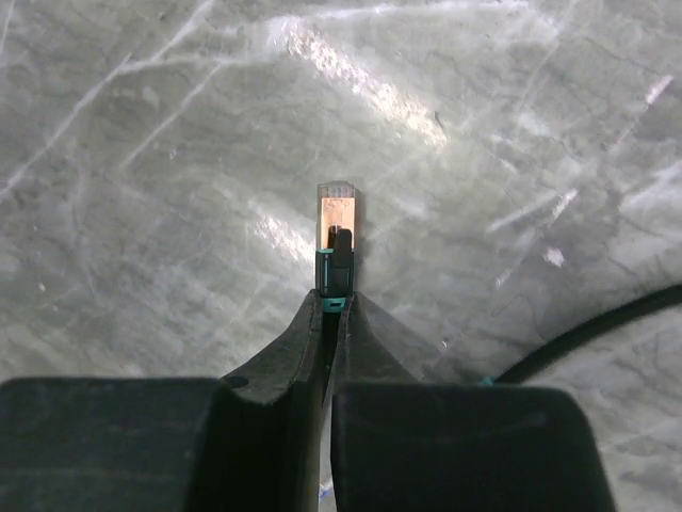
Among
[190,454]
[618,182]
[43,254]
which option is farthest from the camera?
[43,254]

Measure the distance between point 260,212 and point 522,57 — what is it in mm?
102

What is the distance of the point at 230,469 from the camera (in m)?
0.040

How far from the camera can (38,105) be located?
17.3 centimetres

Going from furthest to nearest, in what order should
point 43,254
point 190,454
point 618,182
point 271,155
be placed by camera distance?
point 43,254
point 271,155
point 618,182
point 190,454

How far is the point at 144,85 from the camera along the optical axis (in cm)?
16.1

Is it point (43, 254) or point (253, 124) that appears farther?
point (43, 254)

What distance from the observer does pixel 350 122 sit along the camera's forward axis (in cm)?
14.5

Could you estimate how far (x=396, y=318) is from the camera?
150 millimetres

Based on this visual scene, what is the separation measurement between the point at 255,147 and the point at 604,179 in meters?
0.117

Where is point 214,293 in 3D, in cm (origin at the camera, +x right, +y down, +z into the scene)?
(-5.3, 1.6, 16.5)

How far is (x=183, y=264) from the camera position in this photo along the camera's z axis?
0.167 m

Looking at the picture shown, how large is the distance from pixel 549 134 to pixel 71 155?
0.599 feet

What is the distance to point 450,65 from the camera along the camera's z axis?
0.135 metres

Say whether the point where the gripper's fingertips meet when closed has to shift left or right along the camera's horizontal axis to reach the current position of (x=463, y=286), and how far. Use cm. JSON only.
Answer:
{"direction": "right", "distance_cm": 4.4}

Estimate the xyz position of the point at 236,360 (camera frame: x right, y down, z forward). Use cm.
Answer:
(-4.5, 4.2, 16.7)

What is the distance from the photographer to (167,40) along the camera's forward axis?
156mm

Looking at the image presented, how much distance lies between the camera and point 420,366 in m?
0.150

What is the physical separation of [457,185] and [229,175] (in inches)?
3.27

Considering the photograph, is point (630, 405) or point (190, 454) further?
point (630, 405)

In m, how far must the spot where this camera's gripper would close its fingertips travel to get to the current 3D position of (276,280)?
0.025

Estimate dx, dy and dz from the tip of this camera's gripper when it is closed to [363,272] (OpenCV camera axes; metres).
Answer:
(0.011, -0.012, 0.001)

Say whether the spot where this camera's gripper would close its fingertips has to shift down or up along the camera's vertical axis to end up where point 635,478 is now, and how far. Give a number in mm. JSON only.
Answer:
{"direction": "down", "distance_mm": 56}

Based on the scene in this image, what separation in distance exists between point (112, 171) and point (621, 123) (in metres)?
0.184

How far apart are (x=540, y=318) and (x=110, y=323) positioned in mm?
171

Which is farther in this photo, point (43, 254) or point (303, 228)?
point (43, 254)

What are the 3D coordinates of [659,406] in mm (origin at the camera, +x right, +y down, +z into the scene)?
(100, 49, 134)
